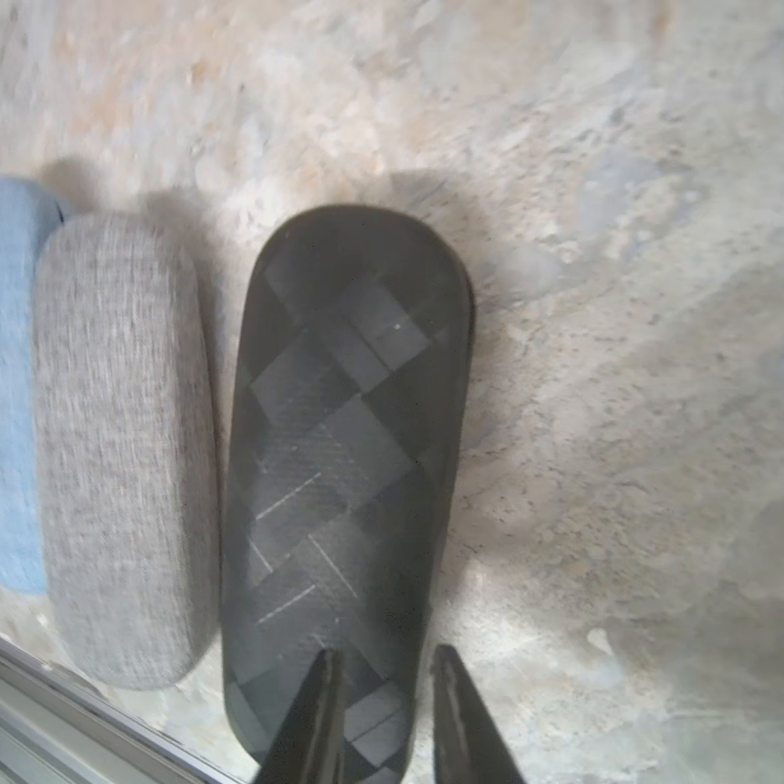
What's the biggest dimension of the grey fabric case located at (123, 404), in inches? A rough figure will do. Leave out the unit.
6

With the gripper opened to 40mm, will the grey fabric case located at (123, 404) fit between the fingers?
no

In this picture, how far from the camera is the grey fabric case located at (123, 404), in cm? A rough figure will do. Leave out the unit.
14

